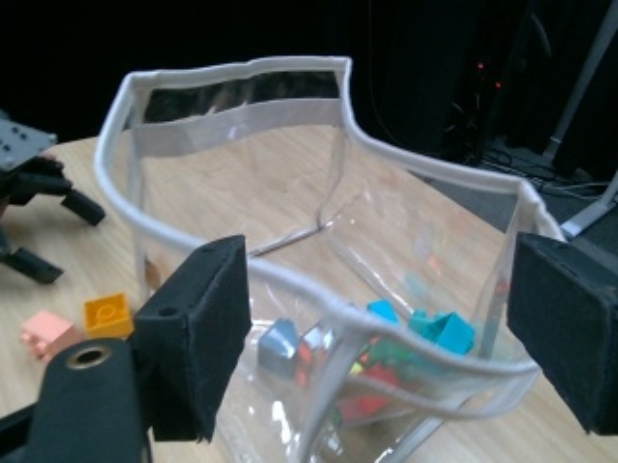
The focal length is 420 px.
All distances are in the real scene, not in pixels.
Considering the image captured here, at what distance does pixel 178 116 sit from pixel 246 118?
6.9 centimetres

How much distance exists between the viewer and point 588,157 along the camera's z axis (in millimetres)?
1832

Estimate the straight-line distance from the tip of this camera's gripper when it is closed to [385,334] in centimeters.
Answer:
3.8

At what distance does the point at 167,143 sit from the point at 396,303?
0.255 metres

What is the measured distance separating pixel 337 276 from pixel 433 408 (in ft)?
0.898

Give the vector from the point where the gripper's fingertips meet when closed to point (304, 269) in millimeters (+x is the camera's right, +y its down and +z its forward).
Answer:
(-23, 33, 331)

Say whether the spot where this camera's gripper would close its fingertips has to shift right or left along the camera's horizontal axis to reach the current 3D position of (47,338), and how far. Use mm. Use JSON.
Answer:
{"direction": "left", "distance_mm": 210}

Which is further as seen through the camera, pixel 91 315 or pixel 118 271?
pixel 118 271

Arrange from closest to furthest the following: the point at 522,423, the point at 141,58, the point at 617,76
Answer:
1. the point at 522,423
2. the point at 141,58
3. the point at 617,76

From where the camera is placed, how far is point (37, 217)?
477 mm

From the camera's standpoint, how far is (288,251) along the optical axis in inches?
18.17

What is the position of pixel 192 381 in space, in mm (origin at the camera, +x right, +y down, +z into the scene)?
(-18, 24, 68)

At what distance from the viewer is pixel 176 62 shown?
118.1cm

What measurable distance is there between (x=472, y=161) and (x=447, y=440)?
1.654m

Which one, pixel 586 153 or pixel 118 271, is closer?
pixel 118 271

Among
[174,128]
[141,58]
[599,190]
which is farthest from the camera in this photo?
[599,190]

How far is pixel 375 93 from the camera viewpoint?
1.671 meters

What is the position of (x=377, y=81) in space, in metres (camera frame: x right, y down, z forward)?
(0.272, -0.591, 1.641)

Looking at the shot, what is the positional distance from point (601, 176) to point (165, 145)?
2090mm

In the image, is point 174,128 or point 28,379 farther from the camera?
point 28,379

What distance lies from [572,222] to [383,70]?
0.951 m

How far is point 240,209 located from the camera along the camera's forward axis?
51.4 centimetres

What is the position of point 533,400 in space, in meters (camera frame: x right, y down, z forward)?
(0.191, 0.144, 0.340)

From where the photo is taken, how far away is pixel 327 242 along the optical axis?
477mm

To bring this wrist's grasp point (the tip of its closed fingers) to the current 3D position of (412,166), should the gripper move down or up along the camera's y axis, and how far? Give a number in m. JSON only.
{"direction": "up", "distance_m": 0.044}

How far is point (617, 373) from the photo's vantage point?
62 millimetres

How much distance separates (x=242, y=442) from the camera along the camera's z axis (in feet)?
0.998
